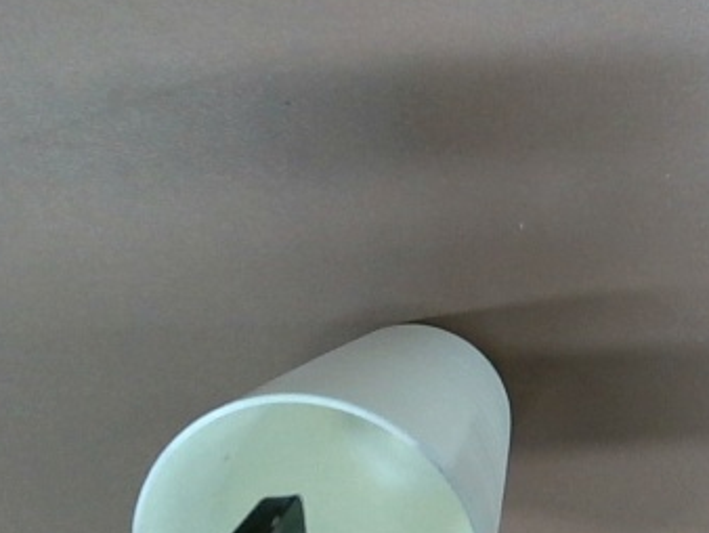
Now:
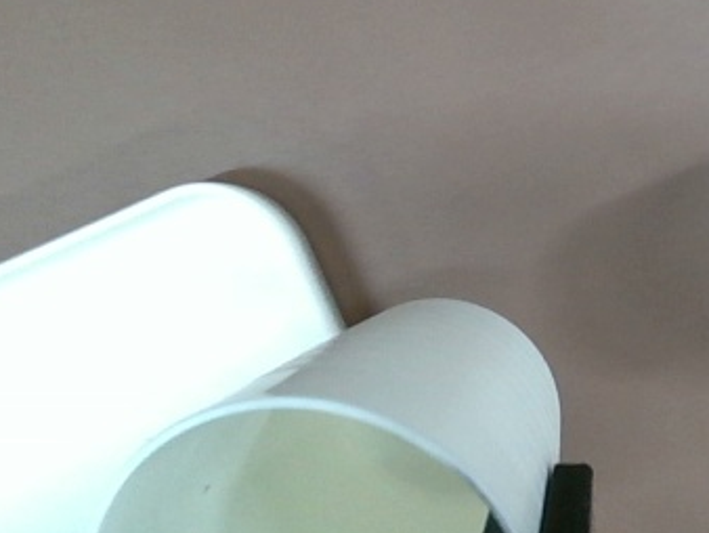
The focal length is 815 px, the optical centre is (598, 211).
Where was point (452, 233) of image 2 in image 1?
out of view
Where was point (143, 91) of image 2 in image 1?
out of view
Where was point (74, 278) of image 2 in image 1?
out of view
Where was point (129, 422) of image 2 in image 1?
out of view
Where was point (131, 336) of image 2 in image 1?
out of view
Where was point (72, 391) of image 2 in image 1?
out of view
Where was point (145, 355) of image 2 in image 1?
out of view
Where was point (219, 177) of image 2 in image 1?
out of view
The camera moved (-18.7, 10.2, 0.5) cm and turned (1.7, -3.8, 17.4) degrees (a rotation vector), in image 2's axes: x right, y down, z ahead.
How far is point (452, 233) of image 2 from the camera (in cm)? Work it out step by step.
Same point in image 1: out of view, so can't triangulate
Estimated depth: about 26.9 cm
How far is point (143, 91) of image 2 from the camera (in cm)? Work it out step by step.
Same point in image 1: out of view, so can't triangulate
Estimated depth: about 27.0 cm
